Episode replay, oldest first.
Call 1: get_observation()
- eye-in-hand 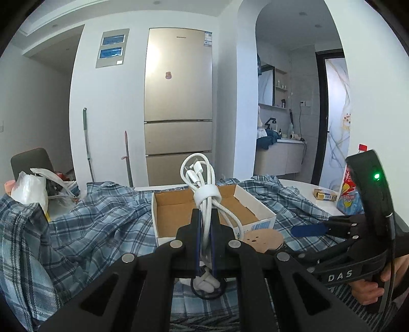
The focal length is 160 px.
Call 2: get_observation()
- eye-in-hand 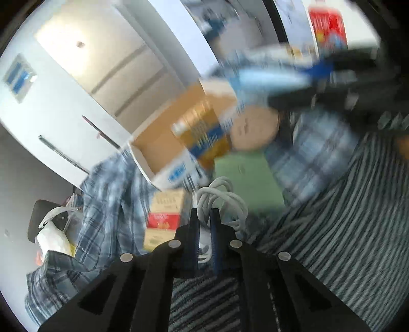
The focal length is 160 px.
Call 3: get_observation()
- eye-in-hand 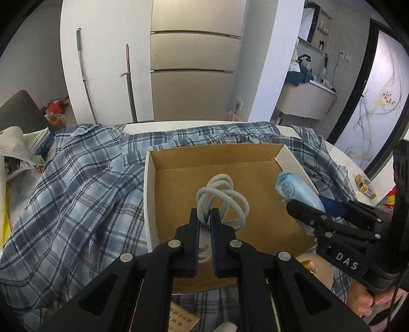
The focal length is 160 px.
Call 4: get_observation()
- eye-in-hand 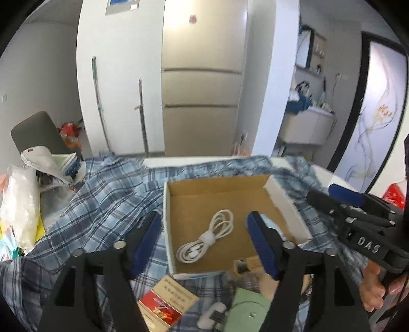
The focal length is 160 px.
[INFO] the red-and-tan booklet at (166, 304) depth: 0.145 metres.
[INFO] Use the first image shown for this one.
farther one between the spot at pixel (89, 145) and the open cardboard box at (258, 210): The spot at pixel (89, 145).
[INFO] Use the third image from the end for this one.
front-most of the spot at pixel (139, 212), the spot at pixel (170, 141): The spot at pixel (139, 212).
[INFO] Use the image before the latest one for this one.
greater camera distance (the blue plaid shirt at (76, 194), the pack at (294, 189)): The blue plaid shirt.
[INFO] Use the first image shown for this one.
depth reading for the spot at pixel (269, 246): 0.212 metres.
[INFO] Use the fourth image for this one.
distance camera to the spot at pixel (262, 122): 1.226 metres.
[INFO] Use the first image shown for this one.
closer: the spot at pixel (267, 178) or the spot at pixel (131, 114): The spot at pixel (267, 178).
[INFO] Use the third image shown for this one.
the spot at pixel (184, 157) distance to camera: 0.235 metres.
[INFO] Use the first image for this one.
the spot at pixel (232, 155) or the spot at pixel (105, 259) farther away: The spot at pixel (232, 155).
